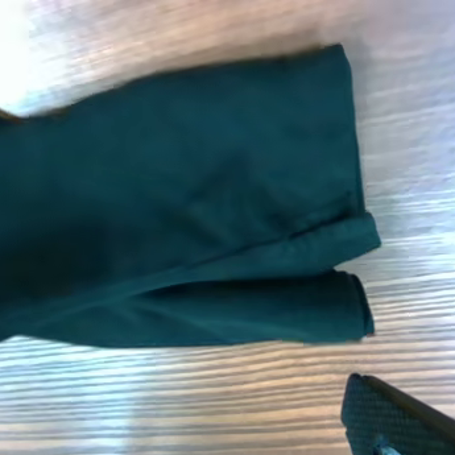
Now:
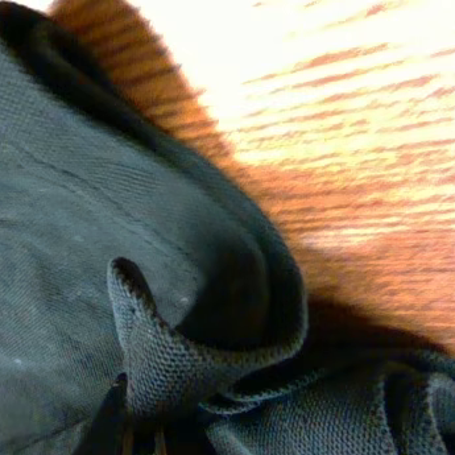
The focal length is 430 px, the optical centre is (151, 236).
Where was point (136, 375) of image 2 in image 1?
moved
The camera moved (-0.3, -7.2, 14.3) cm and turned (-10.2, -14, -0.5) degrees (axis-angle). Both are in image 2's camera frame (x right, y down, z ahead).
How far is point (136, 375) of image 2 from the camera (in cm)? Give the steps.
Same point in image 1: it moved, so can't triangulate
Estimated depth ≈ 7.8 cm
